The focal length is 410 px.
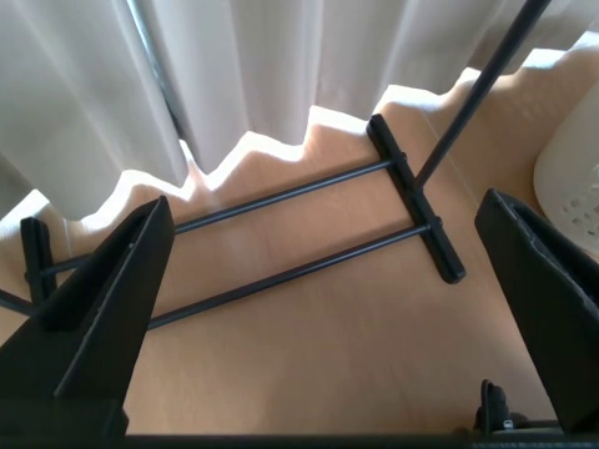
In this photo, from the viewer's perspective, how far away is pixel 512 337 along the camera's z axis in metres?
0.780

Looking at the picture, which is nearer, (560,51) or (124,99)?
(124,99)

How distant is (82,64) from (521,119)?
3.137 feet

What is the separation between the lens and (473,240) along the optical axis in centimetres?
85.8

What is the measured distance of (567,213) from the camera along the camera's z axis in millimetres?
816

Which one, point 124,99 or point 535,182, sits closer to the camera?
point 124,99

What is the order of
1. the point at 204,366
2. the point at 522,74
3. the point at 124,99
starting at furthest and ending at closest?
the point at 522,74
the point at 204,366
the point at 124,99

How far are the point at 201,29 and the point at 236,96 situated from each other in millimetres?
198

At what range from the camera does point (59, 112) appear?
2.051ft

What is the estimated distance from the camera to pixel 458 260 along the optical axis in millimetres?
809

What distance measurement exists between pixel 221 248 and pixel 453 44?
0.636 meters

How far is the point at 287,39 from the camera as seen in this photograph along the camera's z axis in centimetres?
62.6

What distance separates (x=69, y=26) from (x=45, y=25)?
35 millimetres

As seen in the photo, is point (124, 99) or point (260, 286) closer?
point (124, 99)

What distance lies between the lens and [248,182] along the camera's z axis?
35.38 inches

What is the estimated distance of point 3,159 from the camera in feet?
1.989

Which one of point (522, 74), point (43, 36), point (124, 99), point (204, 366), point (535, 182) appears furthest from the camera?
point (522, 74)

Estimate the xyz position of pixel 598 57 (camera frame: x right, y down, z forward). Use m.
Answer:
(0.814, -0.455, 1.102)

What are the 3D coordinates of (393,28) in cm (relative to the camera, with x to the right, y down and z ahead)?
(16.1, -33.7, 69.6)

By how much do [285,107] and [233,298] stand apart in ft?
1.241

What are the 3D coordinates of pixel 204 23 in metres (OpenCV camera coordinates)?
(-0.134, -0.284, 0.571)

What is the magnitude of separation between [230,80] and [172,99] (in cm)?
12.2

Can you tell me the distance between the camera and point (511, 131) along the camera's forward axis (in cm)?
98.4
